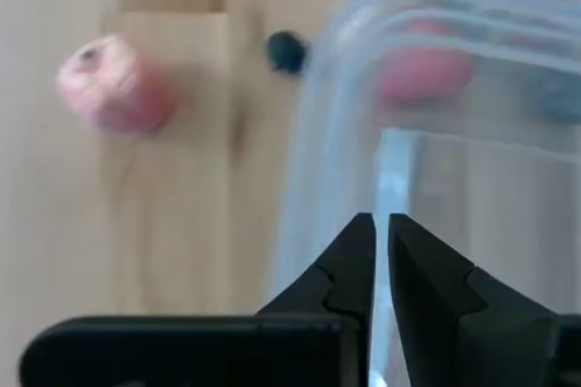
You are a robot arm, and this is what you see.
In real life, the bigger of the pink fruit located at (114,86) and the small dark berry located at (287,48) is the pink fruit.
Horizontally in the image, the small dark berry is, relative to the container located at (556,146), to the left.
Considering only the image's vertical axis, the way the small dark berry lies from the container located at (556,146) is up.
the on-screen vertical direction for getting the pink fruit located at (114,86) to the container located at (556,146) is down
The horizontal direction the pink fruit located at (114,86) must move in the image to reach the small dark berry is right.
